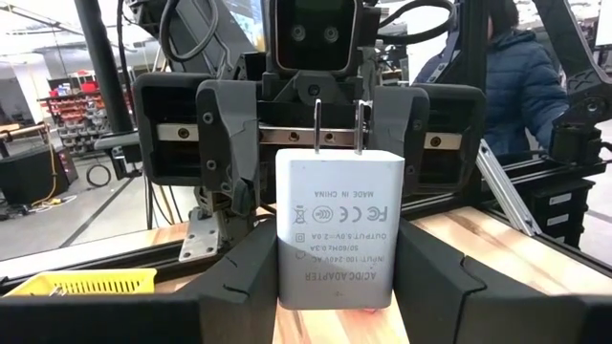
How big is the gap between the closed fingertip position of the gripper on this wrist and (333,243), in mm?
26

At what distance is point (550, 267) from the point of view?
33.6 cm

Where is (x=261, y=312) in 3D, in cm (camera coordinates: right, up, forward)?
(-1.1, -3.3, 7.4)

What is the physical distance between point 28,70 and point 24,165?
171.6 centimetres

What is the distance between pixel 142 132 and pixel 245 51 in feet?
0.63

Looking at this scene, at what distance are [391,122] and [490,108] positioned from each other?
3.791 ft

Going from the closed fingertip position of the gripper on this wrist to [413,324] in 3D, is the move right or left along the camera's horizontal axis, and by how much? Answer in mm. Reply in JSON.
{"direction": "right", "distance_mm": 19}

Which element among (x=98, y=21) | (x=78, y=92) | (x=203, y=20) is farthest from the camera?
(x=78, y=92)

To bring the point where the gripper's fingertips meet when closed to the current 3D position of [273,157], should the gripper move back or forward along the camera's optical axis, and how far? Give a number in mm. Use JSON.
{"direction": "forward", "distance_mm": 71}

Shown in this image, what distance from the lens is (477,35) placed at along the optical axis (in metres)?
0.41

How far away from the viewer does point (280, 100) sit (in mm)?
175

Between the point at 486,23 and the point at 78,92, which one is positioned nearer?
the point at 486,23

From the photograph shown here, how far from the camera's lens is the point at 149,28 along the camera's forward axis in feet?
1.31

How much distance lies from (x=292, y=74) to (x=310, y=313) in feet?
0.81

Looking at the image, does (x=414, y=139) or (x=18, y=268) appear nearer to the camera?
(x=414, y=139)

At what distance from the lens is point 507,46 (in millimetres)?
1088

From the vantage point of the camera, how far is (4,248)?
256.3 centimetres

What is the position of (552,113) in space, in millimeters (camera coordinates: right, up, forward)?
(795, 201, 1000)

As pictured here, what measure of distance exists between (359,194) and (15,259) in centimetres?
65.2

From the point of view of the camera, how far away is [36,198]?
3418 millimetres

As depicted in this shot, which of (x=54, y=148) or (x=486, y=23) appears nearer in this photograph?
(x=486, y=23)

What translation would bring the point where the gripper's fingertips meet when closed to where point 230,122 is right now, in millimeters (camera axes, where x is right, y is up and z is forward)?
(-44, 42, 25)

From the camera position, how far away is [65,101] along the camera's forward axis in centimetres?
436.4

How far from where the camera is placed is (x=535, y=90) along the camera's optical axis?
1.03 metres

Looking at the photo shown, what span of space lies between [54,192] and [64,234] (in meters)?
1.31

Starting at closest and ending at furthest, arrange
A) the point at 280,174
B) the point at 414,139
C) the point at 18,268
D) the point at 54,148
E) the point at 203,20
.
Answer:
the point at 280,174 < the point at 414,139 < the point at 203,20 < the point at 18,268 < the point at 54,148

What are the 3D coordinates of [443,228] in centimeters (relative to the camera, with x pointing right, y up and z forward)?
(19.2, -7.7, 44.0)
